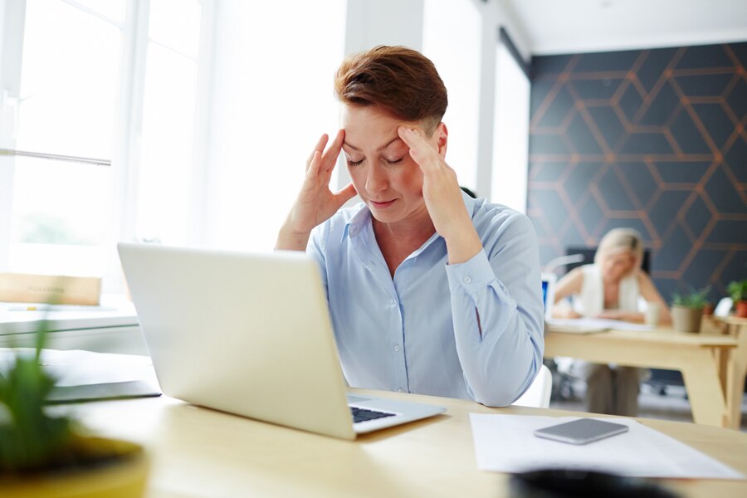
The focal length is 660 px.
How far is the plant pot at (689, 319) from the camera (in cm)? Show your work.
Opposite edges: (671, 314), (703, 314)
Physical size: about 14.9 cm
Size in pixels = 703 - 671 = 32 px
Depth = focal length * physical size / size in pixels = 660 * 14.9 / 32 = 307.3 cm
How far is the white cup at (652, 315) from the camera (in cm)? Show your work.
Opposite edges: (652, 302), (652, 326)
Physical size: about 12.7 cm
Size in pixels = 326 - 302 = 24 px
Depth = focal length * physical size / size in pixels = 660 * 12.7 / 24 = 349.2 cm
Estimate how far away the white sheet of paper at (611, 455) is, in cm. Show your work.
Opposite edges: (476, 463), (739, 472)
Physical size: about 28.9 cm
Size in pixels = sqrt((739 - 476)^2 + (472 - 463)^2) = 263 px
Depth = focal length * physical size / size in pixels = 660 * 28.9 / 263 = 72.5 cm
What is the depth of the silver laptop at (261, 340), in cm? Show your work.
Opposite edges: (146, 343), (445, 410)
Physical size: about 37.3 cm
Size in pixels = sqrt((445 - 146)^2 + (410 - 343)^2) = 306 px
Depth = focal length * physical size / size in pixels = 660 * 37.3 / 306 = 80.5 cm
